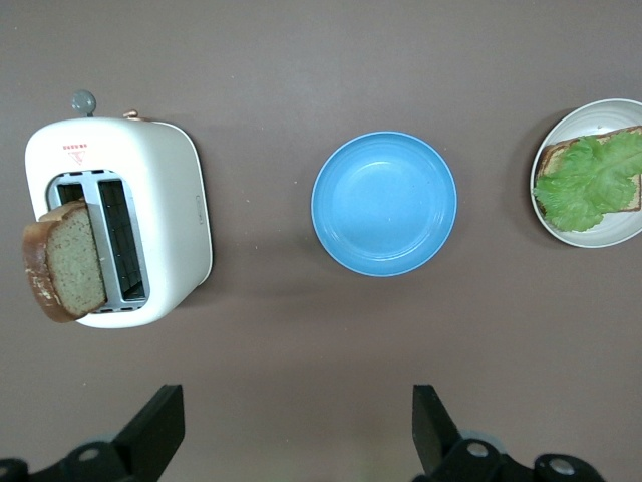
> distance from fingertips to the toaster at 132,166?
It measures 12.4 inches.
> Gripper-to-blue plate at 384,195 alignment offset, please.
Roughly 3.7 inches to the right and 3.9 inches up.
> The blue plate at 384,195 — depth?
It's 21.4 inches away.
